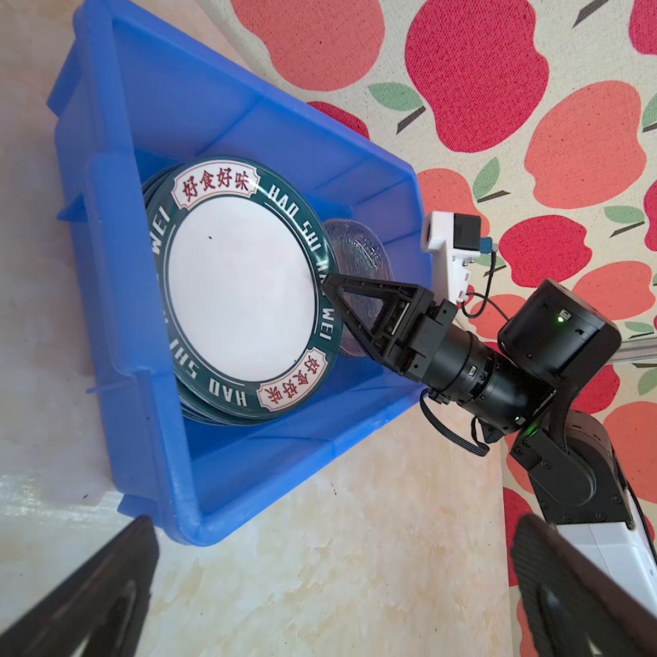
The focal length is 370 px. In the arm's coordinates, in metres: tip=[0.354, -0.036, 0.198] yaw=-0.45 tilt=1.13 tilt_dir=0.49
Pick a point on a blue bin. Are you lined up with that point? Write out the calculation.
Blue bin: at (153, 103)
Going straight down, the gripper lands at: (70, 500)
Gap right in the image ~ -0.019 m (measured parallel to the ground, though from here the point appears right of the landing spot)
Gap up in the image ~ 0.214 m
Image right, in the arm's axes = (cos(yaw), sin(yaw)) = (cos(-0.45), sin(-0.45)) = (0.900, -0.435)
Image up, in the arm's axes = (-sin(yaw), cos(yaw)) = (0.435, 0.900)
Move = gap right * image right + gap up * image up = -0.019 * (0.900, -0.435) + 0.214 * (0.435, 0.900) = (0.076, 0.201) m
Target = tip + move = (0.354, -0.036) + (0.076, 0.201) = (0.430, 0.165) m
Length of the move = sqrt(0.076**2 + 0.201**2) = 0.215 m
Lined up (within 0.02 m)? 0.215 >= 0.02, so no
